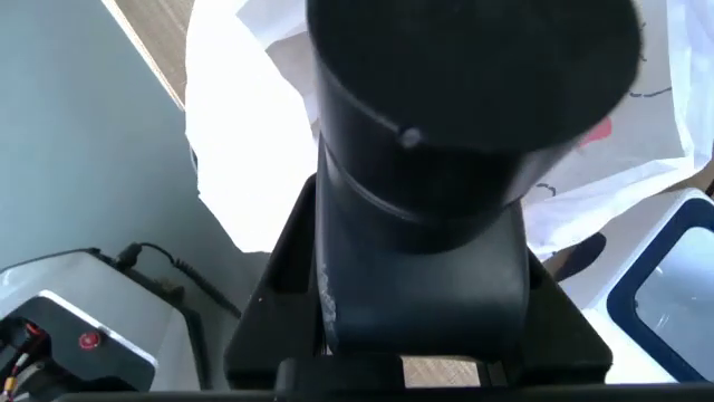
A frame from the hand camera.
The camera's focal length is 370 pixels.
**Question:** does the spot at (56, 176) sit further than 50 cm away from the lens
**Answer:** Yes

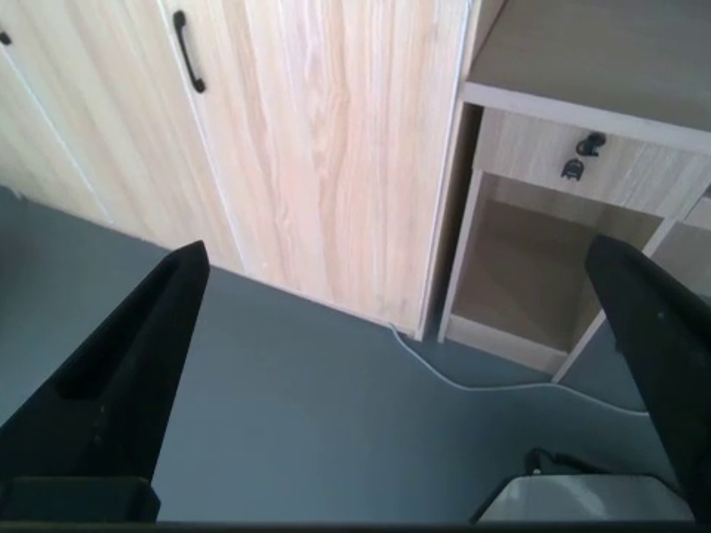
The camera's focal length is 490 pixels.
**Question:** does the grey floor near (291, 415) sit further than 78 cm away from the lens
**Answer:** Yes

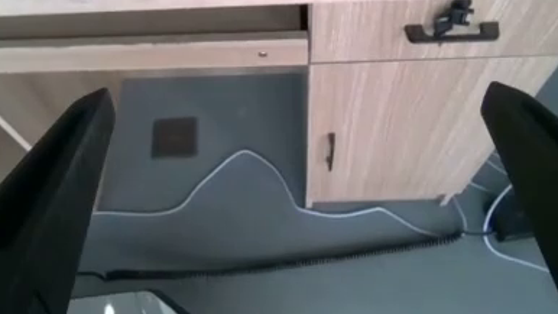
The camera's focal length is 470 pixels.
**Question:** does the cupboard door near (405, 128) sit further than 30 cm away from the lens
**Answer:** Yes

